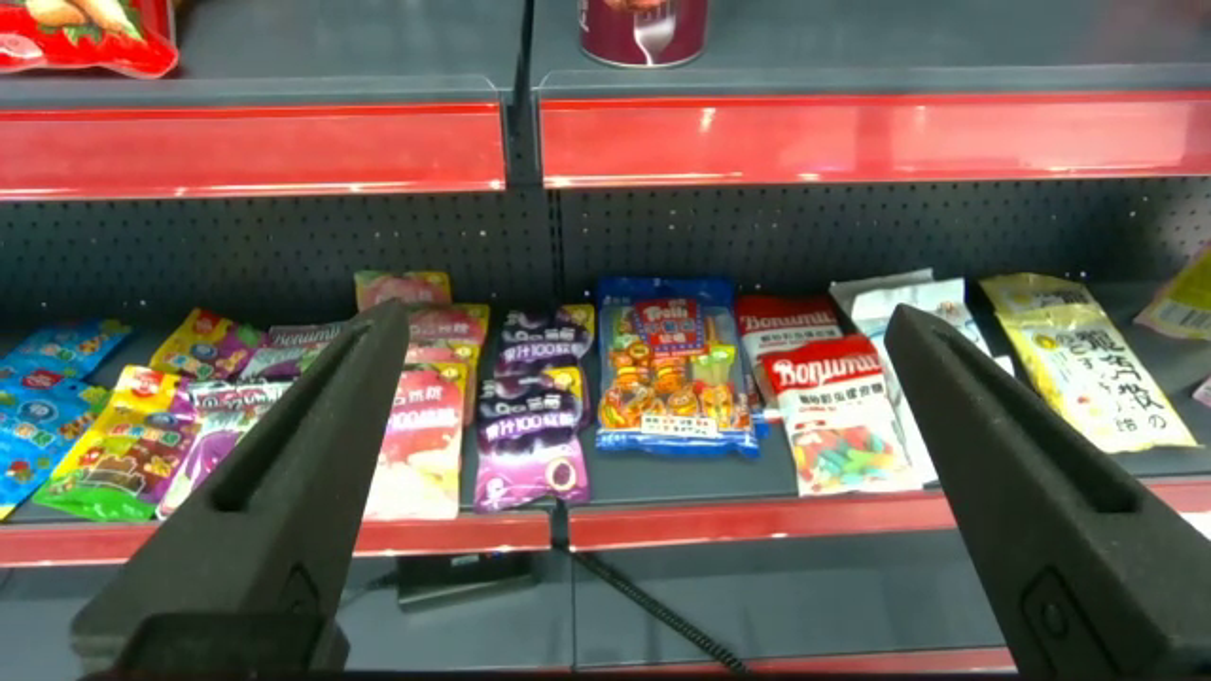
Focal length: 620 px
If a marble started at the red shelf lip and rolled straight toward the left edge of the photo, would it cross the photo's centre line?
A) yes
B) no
A
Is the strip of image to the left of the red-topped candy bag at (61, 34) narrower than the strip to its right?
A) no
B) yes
B
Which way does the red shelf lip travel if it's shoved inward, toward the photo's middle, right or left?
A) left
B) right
A
